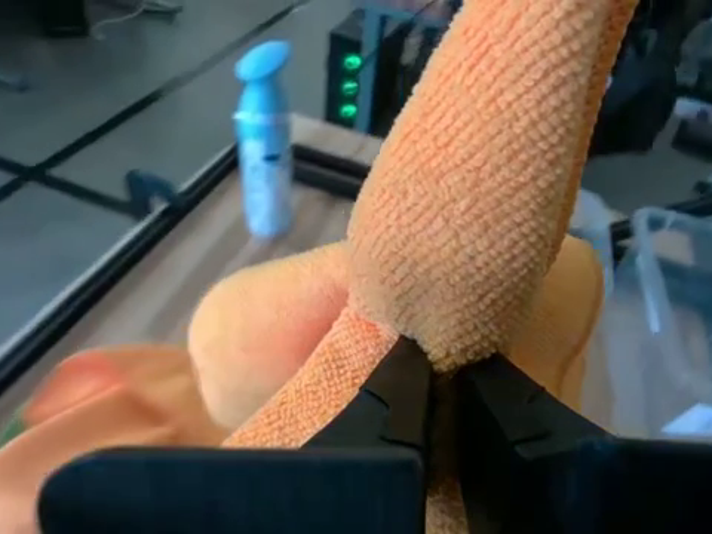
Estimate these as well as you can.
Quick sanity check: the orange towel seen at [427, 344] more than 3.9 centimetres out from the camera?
yes
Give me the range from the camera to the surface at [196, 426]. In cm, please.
roughly 43 centimetres
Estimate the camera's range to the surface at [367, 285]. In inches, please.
roughly 4 inches
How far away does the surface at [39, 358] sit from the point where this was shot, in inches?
roughly 20 inches
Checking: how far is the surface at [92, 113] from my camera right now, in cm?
roughly 245 centimetres
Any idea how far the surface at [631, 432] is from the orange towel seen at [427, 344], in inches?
roughly 20 inches
